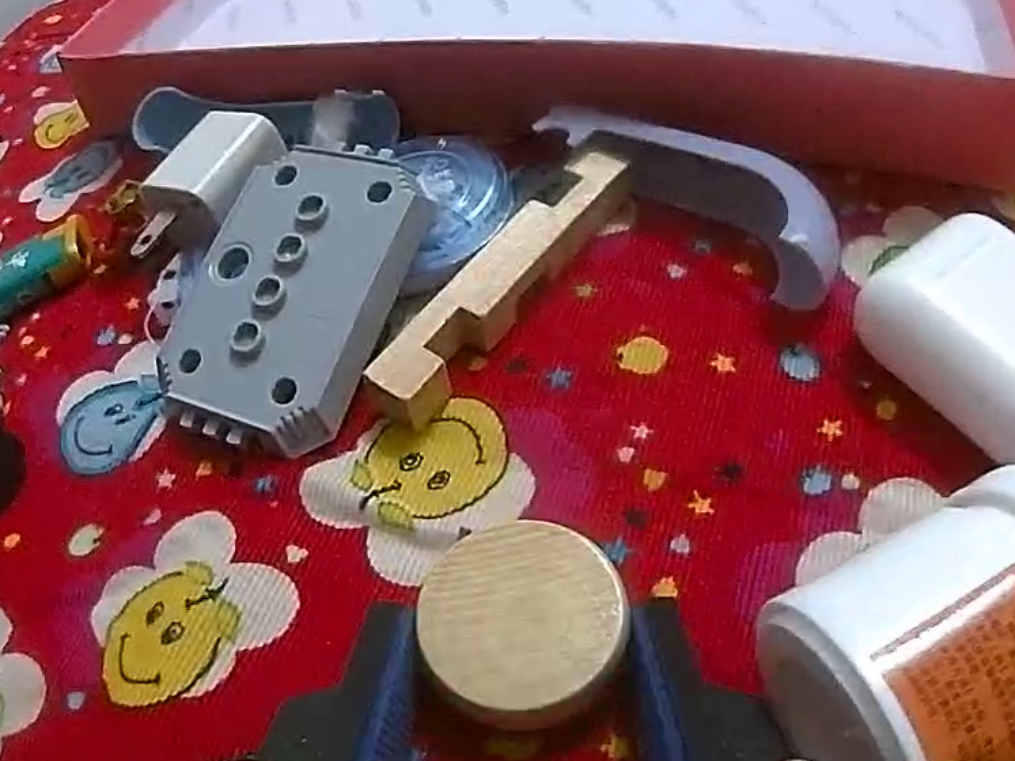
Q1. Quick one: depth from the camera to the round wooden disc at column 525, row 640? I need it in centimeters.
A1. 11.5

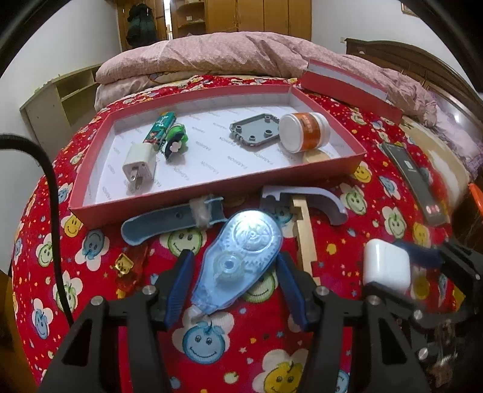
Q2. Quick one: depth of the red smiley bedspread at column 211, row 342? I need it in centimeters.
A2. 9.0

